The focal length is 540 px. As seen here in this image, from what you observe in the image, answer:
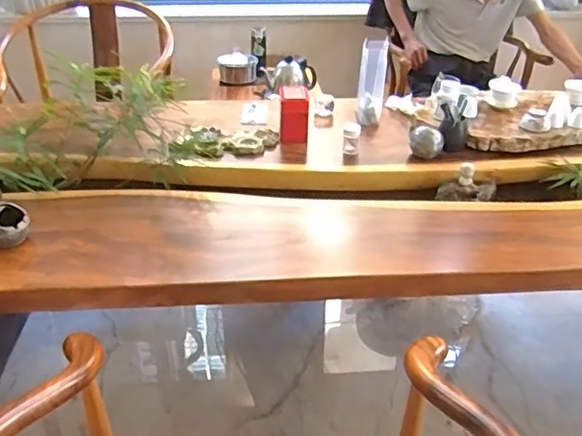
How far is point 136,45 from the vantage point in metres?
2.336

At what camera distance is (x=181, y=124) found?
1.371m

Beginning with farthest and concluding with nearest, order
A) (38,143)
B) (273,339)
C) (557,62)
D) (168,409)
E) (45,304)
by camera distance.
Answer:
(557,62) → (273,339) → (168,409) → (38,143) → (45,304)

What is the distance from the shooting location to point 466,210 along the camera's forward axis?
129.8 cm

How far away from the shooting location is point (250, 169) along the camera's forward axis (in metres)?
1.478

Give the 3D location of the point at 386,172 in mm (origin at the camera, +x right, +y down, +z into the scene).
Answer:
(252, -121, 1433)

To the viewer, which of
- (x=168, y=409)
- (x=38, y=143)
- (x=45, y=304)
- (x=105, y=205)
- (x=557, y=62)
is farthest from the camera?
(x=557, y=62)

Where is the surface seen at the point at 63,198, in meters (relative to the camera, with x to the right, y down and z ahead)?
(-0.534, -0.046, 1.269)

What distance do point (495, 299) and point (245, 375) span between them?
36.72 inches

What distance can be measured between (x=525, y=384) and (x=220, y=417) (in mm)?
924

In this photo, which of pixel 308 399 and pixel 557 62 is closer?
pixel 308 399

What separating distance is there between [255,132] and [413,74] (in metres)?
1.060

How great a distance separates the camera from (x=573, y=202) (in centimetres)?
136.1

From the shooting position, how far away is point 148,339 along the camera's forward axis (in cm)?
180.6

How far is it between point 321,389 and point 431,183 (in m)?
0.710

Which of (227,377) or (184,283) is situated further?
(227,377)

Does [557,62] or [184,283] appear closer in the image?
[184,283]

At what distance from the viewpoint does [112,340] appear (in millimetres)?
1781

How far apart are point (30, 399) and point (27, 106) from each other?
142.7cm

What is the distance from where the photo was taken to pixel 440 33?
85.35 inches

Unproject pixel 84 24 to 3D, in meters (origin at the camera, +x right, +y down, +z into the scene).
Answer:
(-0.925, -0.868, 2.404)

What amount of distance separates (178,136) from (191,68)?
4.670 feet

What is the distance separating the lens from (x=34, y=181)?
1271 millimetres
